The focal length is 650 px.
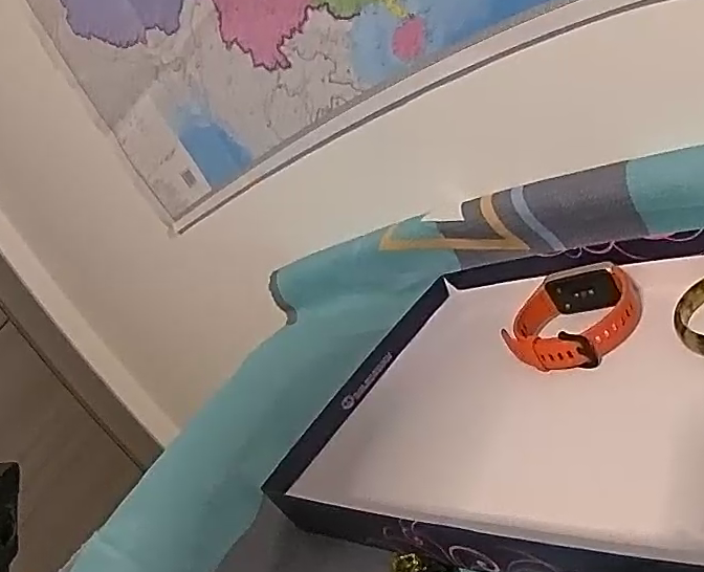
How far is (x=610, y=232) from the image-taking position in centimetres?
39.2

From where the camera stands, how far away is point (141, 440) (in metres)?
1.490

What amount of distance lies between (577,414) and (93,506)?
4.625 feet

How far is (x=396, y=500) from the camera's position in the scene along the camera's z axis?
29.1 cm

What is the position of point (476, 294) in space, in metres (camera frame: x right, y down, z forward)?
(0.078, 0.005, 0.403)

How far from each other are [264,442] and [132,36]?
1.557 feet

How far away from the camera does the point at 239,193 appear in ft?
2.294

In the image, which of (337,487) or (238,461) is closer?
(337,487)

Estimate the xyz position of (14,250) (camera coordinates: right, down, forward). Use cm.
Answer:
(-80.0, -13.0, 137.9)

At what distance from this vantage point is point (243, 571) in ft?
1.069

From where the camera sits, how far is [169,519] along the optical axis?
1.470ft

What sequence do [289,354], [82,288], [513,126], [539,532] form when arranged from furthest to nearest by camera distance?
[82,288], [289,354], [513,126], [539,532]

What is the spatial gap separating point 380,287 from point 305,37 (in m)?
0.234

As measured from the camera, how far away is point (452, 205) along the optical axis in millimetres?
500

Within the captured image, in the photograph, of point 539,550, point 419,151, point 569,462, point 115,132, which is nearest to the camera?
point 539,550

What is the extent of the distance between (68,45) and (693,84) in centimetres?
72.4

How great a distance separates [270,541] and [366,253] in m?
0.300

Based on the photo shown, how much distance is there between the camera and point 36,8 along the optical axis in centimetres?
73.4

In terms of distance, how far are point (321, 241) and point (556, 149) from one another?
0.300m

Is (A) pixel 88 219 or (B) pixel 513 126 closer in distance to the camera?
(B) pixel 513 126

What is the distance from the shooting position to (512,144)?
1.429ft

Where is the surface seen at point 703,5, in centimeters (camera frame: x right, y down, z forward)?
(17.4, -16.6, 29.1)

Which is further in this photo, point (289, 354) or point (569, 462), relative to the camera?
point (289, 354)
